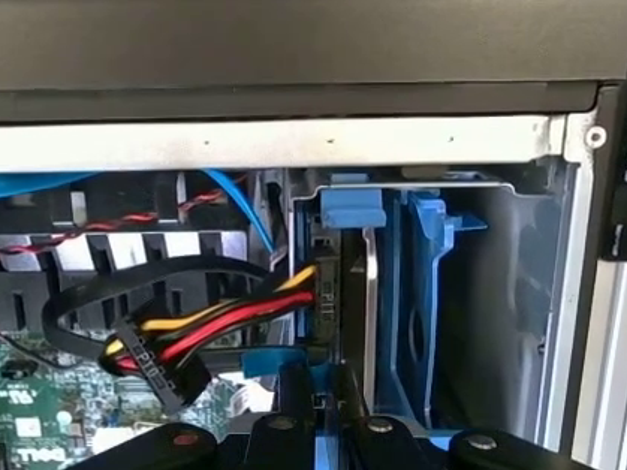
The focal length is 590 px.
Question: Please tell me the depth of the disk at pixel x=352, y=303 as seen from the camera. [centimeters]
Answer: ~16.9 cm

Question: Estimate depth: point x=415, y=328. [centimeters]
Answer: ~21.0 cm

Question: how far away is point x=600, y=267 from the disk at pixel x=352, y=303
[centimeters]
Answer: ~22.8 cm

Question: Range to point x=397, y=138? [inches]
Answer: ~5.4 in

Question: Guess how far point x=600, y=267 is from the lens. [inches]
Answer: ~13.4 in

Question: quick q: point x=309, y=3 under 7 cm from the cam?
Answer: no

